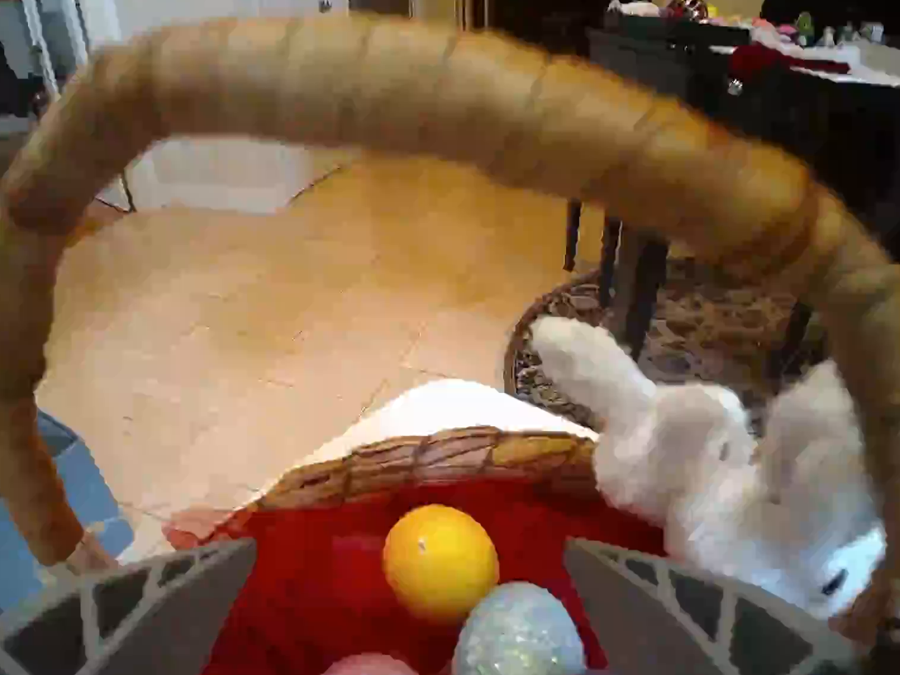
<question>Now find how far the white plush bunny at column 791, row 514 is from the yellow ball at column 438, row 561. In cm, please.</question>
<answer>10.4cm.</answer>
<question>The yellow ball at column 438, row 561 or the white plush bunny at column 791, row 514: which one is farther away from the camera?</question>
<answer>The yellow ball.</answer>
